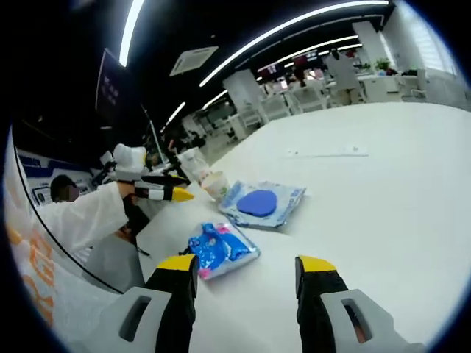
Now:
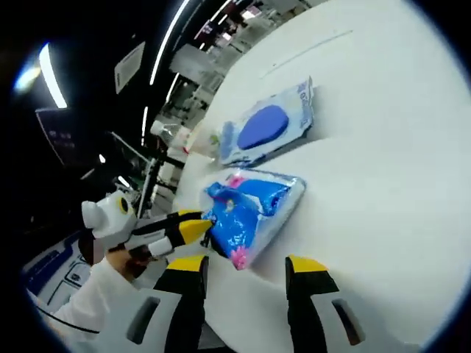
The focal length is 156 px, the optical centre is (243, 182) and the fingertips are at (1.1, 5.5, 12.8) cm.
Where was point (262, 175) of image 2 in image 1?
[239, 235]
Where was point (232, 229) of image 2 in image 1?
[207, 256]
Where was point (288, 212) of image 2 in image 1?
[242, 263]
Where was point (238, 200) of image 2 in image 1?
[219, 242]
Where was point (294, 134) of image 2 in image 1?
[271, 223]
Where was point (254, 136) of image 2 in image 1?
[249, 207]
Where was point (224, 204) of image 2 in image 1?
[208, 239]
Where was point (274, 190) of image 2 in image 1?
[241, 248]
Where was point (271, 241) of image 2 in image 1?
[225, 273]
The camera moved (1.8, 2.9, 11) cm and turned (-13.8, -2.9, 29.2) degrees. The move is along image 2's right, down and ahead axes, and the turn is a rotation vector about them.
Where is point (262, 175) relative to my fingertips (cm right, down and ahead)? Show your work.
Match in image 1: (239, 235)
Lens distortion: too large to triangulate
Depth: about 18.8 cm
Right of the camera = (x - centre x) * depth / focal length = (262 - 243) * 18.8 / 156 = 2.3 cm
Down from the camera = (y - centre y) * depth / focal length = (175 - 182) * 18.8 / 156 = -0.8 cm
From the fingertips = (right, down, depth) - fingertips = (2.3, -0.8, 18.8) - (1.1, 5.5, 12.8) = (1.2, -6.3, 6.0) cm
Between the fingers? no
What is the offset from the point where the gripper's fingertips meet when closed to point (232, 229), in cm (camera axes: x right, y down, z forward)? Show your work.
Match in image 1: (207, 256)
Lens distortion: small
Without the rotation = (207, 256) rotated by (13.8, 2.9, -29.2) degrees = (246, 220)
Shift in x = 246 - 232 = 14 px
Pixels from centre = 246 - 243 = 3 px
Depth = (focal length * move right - pixels from centre * move ahead) / shift = (156 * 1.8 - 3 * 11) / 14 = (280.8 - 33) / 14 = 247.8 / 14 = 17.7 cm
Right of the camera = (x - centre x) * depth / focal length = (232 - 243) * 17.7 / 156 = -1.2 cm
Down from the camera = (y - centre y) * depth / focal length = (229 - 182) * 17.7 / 156 = 5.3 cm
From the fingertips = (right, down, depth) - fingertips = (-1.2, 5.3, 17.7) - (1.1, 5.5, 12.8) = (-2.3, -0.2, 4.9) cm
Between the fingers? no
